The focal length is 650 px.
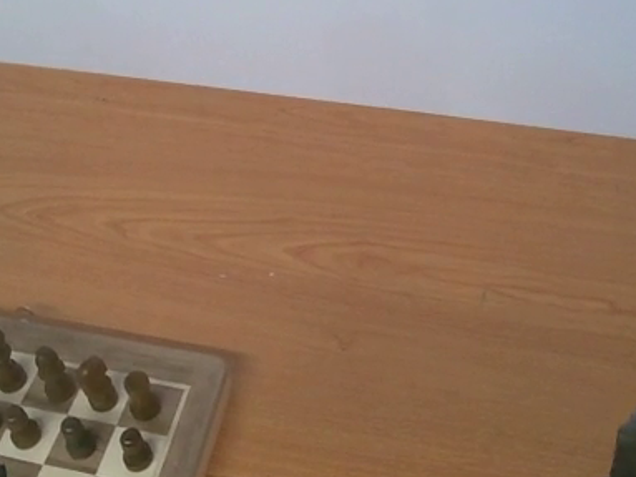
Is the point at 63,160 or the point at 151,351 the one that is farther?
the point at 63,160

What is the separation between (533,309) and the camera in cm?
45.8

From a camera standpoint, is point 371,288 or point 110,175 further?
point 110,175

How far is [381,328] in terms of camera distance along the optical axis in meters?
0.446

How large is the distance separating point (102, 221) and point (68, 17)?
9.23 inches

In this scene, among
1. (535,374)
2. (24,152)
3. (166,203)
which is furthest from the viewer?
(24,152)

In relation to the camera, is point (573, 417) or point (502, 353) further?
point (502, 353)

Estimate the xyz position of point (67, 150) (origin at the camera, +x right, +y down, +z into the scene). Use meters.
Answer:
(-0.223, -0.078, 0.567)

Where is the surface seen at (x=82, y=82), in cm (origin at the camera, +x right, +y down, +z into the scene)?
(-23.8, -15.7, 63.9)

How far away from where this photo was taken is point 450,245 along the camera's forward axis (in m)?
0.498

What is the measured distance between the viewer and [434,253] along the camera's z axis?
49.2 centimetres

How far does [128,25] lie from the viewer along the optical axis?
0.604 meters

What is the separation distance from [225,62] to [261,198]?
0.166 m

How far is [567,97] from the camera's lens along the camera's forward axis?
57.4 centimetres

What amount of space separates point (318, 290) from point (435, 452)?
138 mm

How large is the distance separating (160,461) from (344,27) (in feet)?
1.266

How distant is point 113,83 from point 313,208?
265mm

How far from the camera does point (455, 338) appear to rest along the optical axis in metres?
0.442

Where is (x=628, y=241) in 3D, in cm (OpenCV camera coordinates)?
(23.6, 0.2, 50.4)

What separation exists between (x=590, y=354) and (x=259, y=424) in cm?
22.0

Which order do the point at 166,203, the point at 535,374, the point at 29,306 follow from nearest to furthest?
the point at 535,374, the point at 29,306, the point at 166,203

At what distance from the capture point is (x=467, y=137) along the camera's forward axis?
58.6cm

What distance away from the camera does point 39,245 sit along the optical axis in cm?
49.2
